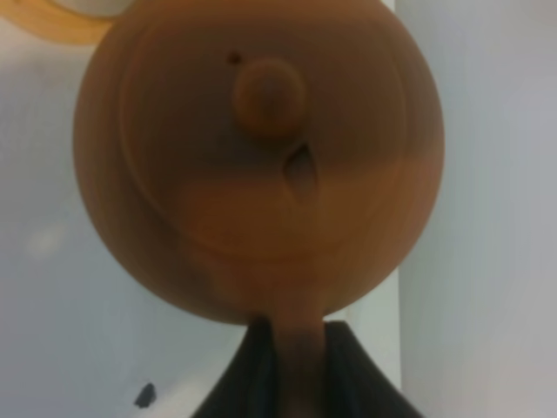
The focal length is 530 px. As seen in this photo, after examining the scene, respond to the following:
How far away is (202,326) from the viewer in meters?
0.221

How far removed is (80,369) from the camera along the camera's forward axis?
0.594 feet

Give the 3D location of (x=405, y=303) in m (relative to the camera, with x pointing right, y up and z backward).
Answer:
(0.088, -0.066, -0.377)

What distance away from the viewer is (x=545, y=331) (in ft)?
1.070

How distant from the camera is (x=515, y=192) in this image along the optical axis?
1.013ft

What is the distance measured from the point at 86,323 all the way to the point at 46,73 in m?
0.082

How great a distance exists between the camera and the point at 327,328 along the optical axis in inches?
4.33

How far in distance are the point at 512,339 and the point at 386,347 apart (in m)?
0.079

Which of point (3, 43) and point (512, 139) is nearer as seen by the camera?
point (3, 43)

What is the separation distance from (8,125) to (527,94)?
0.821ft

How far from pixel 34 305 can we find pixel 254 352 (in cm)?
9.8

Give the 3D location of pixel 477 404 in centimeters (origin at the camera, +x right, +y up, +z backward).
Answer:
(13.7, -13.5, -37.3)

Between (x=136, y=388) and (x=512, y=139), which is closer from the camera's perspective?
(x=136, y=388)

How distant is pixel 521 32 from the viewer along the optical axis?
275 millimetres

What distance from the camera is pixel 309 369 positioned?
102mm

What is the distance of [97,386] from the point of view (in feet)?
0.612

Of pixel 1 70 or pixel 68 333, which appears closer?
pixel 1 70

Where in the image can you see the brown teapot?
(261,174)
